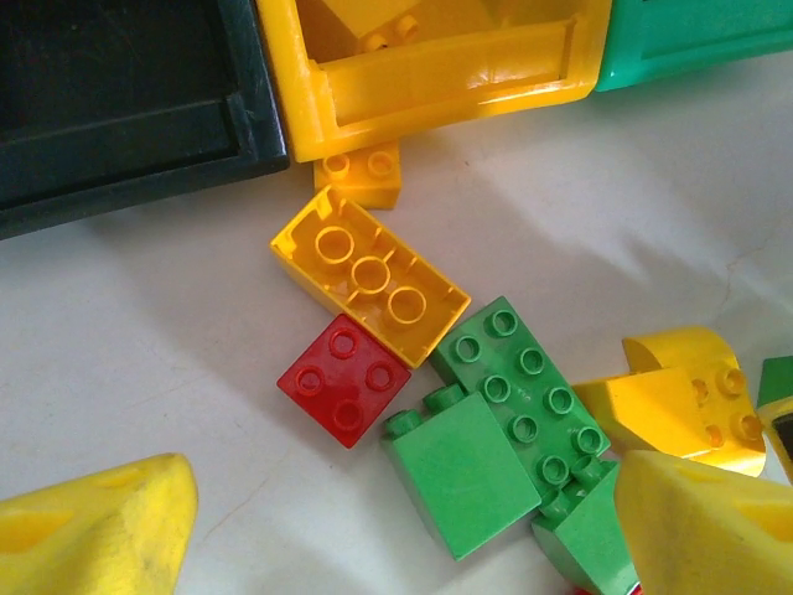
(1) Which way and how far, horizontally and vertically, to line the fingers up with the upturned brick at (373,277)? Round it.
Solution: 1 centimeter to the left, 1 centimeter up
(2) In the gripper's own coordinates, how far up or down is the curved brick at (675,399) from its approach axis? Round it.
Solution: 3 centimeters down
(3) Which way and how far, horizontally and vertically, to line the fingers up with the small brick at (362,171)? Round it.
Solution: 1 centimeter to the left, 4 centimeters up
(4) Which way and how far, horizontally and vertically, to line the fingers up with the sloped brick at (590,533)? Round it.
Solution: 6 centimeters to the right, 6 centimeters down
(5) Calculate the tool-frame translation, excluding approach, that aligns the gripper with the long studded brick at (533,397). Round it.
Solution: 4 centimeters to the right, 3 centimeters down
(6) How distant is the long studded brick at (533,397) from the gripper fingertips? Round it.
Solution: 8 centimeters
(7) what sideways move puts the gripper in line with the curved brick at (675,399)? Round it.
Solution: 9 centimeters to the right
